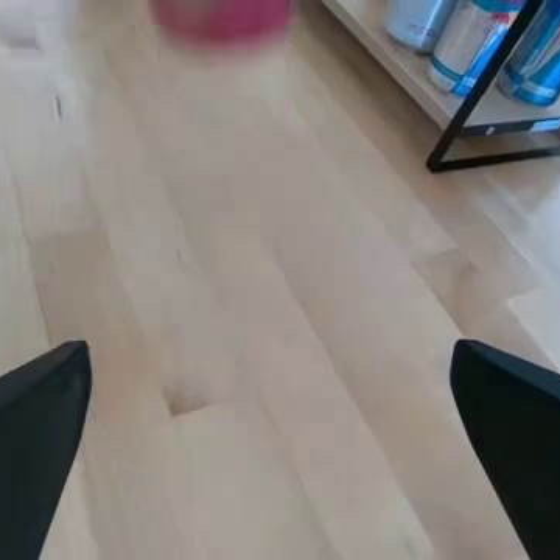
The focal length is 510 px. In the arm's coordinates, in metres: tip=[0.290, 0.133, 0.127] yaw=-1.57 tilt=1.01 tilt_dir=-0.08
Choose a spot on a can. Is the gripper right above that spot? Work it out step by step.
Can: pixel (469, 38)
Where the gripper would land: (217, 517)
Offset right in the image ~ 0.172 m
Offset up in the image ~ 0.316 m
Image right, in the arm's axes = (cos(yaw), sin(yaw)) = (cos(-1.57), sin(-1.57)) = (0.001, -1.000)
Image up, in the arm's axes = (-sin(yaw), cos(yaw)) = (1.000, 0.001)
Move = offset right * image right + offset up * image up = 0.172 * (0.001, -1.000) + 0.316 * (1.000, 0.001) = (0.316, -0.172) m
New position = tip + move = (0.290, 0.133) + (0.316, -0.172) = (0.606, -0.039) m
Distance to move = sqrt(0.316**2 + (-0.172)**2) = 0.360 m
Lined up (within 0.02 m)? 0.360 >= 0.02, so no
